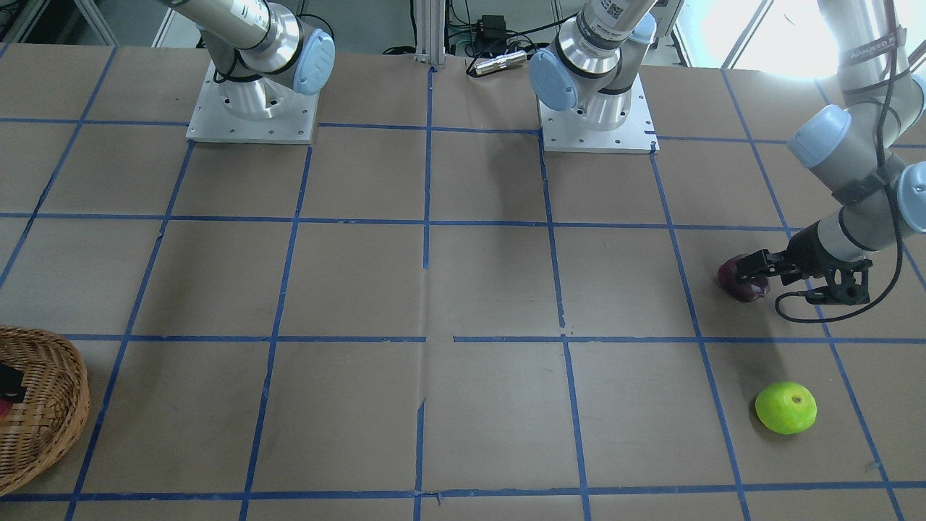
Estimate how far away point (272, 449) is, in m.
0.75
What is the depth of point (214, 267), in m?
0.90
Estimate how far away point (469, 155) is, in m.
1.06
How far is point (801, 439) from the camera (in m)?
0.80
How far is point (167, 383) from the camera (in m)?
0.80
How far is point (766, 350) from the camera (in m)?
0.87
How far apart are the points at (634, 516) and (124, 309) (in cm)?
88.3
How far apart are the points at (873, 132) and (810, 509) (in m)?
0.54
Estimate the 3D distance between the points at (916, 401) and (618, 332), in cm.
49.5
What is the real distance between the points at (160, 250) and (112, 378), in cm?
23.7
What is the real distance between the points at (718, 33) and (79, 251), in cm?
275.7
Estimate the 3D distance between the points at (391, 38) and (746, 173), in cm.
173.1
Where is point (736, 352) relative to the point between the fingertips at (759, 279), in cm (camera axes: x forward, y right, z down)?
-1.4, -4.8, 12.4
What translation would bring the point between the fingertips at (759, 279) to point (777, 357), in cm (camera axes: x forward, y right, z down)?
-1.3, 2.2, 13.4
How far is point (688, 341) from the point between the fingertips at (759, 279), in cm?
16.7
